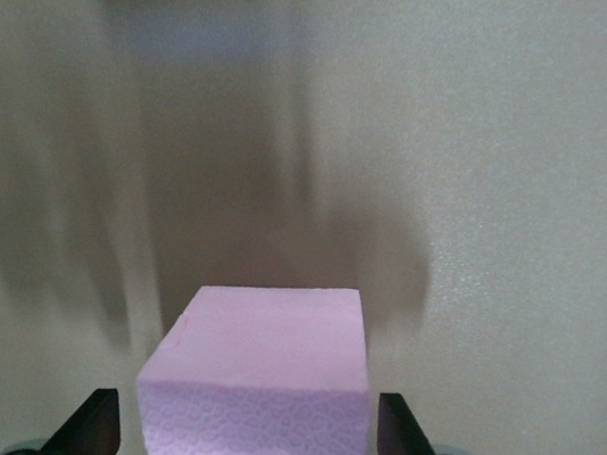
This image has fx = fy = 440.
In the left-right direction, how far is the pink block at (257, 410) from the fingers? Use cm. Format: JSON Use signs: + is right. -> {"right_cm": 0.6}
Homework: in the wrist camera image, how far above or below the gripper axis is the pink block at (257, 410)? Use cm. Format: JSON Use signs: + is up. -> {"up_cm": 2.8}
